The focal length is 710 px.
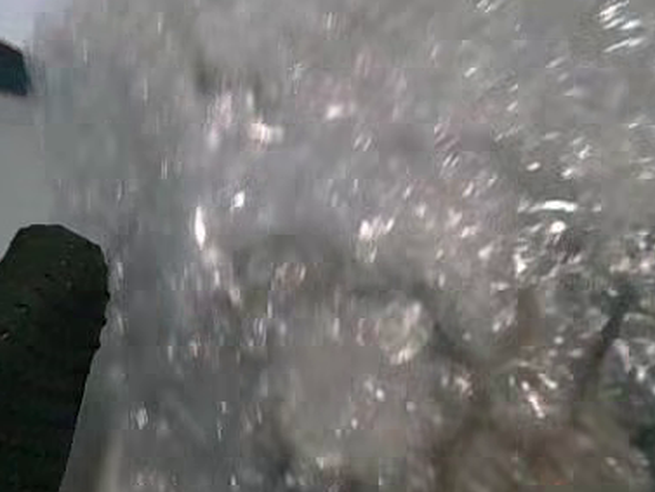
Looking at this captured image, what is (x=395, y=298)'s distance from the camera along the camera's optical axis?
83 mm

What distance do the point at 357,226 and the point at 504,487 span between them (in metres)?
0.034

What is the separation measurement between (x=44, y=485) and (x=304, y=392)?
0.096ft

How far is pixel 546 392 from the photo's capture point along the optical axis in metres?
0.078

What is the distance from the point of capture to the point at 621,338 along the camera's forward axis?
0.252 ft

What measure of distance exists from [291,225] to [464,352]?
0.087ft

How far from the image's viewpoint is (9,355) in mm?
69

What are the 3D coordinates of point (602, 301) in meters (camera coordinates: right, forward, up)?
(0.030, 0.079, -0.006)

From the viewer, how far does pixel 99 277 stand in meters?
0.087

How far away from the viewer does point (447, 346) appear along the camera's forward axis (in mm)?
81

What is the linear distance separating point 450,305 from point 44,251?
1.93 inches

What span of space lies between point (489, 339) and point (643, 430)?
17 millimetres

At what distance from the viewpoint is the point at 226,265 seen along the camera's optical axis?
90mm

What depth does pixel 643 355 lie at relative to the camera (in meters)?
0.075

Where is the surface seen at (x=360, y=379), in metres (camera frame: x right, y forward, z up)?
(0.004, 0.081, -0.015)

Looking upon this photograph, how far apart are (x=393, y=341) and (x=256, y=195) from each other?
0.027 meters

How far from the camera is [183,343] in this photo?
9.1 cm

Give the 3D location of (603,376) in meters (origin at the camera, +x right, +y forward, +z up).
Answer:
(0.029, 0.077, -0.014)
